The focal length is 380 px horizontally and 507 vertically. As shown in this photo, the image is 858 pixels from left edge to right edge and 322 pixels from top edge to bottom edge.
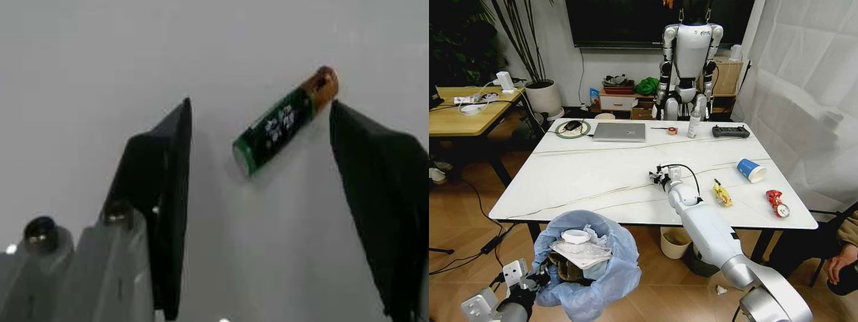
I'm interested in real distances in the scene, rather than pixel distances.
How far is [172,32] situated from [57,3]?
6.2 centimetres

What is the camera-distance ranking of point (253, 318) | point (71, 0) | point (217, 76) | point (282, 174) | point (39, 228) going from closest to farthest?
point (39, 228) < point (253, 318) < point (282, 174) < point (217, 76) < point (71, 0)

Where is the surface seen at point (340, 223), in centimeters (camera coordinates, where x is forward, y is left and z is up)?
(12.1, -4.1, -1.5)

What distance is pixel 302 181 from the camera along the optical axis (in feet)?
0.420

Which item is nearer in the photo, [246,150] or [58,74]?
[246,150]

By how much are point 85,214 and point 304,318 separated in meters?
0.074

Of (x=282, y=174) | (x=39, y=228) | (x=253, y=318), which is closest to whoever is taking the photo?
(x=39, y=228)

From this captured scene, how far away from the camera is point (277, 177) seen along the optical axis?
0.426 ft

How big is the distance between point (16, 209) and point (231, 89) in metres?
0.083

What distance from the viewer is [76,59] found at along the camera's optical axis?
0.162 m

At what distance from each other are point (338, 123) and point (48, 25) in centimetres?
13.4

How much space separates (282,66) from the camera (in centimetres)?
15.3

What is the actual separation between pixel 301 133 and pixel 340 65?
3.3cm

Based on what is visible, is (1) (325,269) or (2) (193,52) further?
(2) (193,52)

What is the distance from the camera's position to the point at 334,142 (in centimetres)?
13.2

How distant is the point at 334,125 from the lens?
13.2 cm

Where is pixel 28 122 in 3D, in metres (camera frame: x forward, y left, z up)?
(0.147, 0.073, 0.011)

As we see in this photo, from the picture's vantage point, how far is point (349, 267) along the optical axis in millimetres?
114

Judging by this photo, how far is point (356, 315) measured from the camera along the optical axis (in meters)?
0.108

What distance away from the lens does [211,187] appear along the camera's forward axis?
129mm

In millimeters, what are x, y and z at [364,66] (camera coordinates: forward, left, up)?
(150, -61, 29)

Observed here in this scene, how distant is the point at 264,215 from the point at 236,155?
0.018 meters

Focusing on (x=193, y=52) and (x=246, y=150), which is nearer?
(x=246, y=150)
